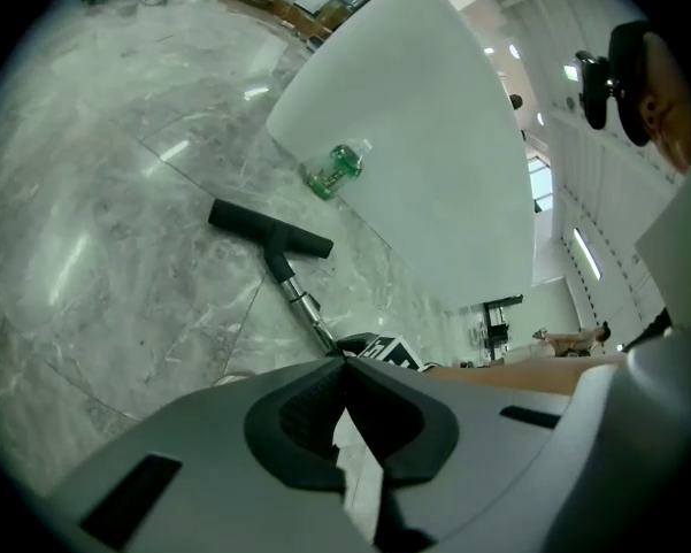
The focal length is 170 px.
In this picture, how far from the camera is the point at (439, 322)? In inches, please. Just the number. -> 39.8
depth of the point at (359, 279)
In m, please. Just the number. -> 0.550
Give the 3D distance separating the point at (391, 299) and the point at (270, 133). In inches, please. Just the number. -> 28.2
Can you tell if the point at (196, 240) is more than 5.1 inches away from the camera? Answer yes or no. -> yes
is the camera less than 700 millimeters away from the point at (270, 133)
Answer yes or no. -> yes
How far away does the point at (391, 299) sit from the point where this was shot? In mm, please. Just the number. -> 660
